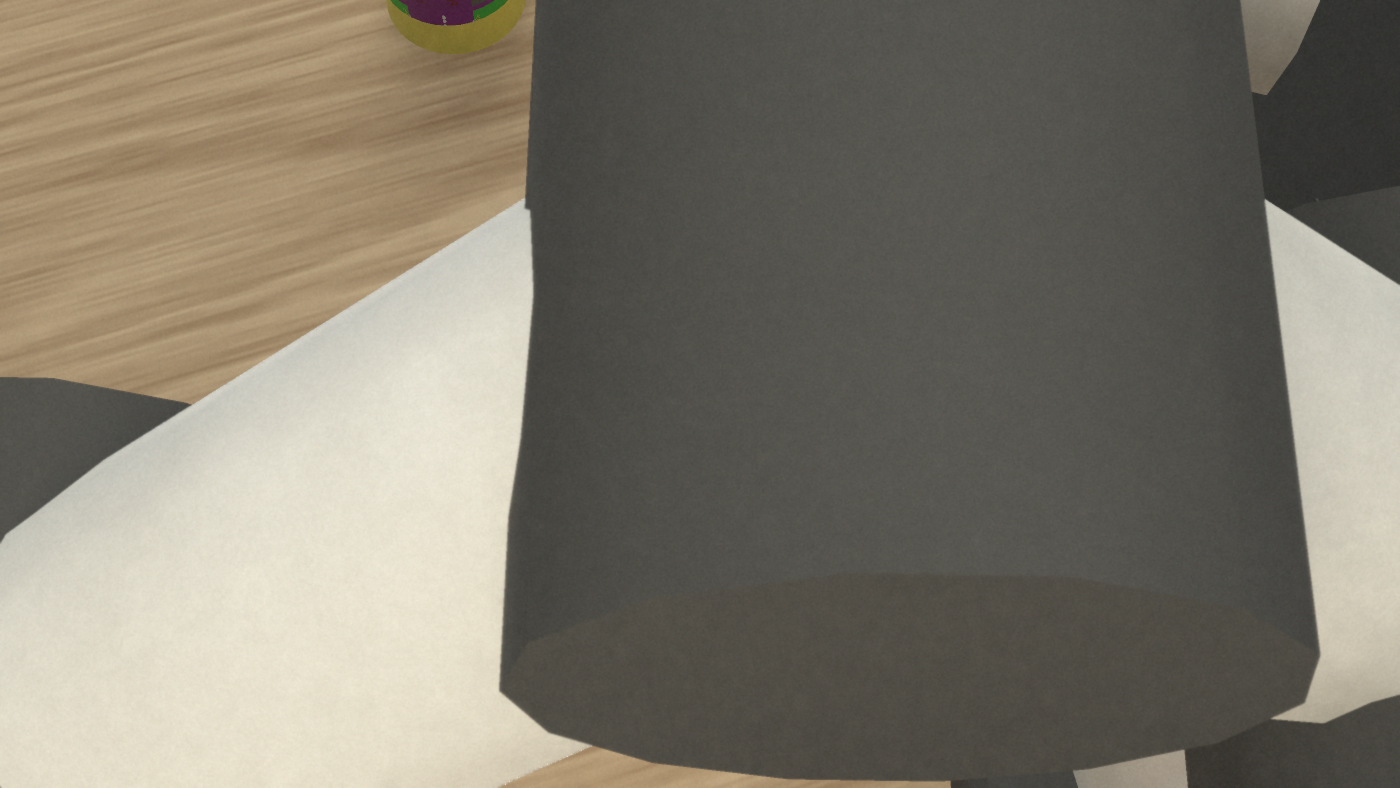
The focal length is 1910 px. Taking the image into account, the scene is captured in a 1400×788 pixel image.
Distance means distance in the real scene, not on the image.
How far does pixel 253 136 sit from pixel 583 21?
36.2 cm

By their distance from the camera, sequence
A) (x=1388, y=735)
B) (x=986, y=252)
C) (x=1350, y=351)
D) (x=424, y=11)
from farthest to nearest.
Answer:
1. (x=424, y=11)
2. (x=1388, y=735)
3. (x=1350, y=351)
4. (x=986, y=252)

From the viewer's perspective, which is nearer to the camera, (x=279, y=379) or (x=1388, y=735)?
(x=279, y=379)

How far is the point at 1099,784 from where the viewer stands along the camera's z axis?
0.431 metres

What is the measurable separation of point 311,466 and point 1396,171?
1.365ft

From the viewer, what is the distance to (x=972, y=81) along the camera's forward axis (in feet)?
0.634

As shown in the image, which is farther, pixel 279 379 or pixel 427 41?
pixel 427 41

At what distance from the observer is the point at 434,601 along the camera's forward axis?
0.745 ft

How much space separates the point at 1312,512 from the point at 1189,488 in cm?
5.9

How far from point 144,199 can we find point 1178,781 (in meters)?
0.335

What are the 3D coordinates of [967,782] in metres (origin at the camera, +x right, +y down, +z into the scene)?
(0.064, 0.093, 0.456)

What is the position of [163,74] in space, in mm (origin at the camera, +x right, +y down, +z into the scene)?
(-160, -95, 568)

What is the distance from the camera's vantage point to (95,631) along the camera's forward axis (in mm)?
252

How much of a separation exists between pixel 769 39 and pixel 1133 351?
1.95 inches

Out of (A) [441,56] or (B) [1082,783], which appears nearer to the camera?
(B) [1082,783]

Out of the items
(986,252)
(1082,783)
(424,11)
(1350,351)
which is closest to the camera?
(986,252)

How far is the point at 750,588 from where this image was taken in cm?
17.7

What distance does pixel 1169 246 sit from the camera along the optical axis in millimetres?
194

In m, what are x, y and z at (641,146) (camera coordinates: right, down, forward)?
(-0.006, -0.026, 0.202)

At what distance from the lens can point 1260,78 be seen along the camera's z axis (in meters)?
0.356

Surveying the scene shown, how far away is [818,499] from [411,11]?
1.343 feet

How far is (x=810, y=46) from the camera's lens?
19.6 cm

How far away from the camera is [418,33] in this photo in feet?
1.856
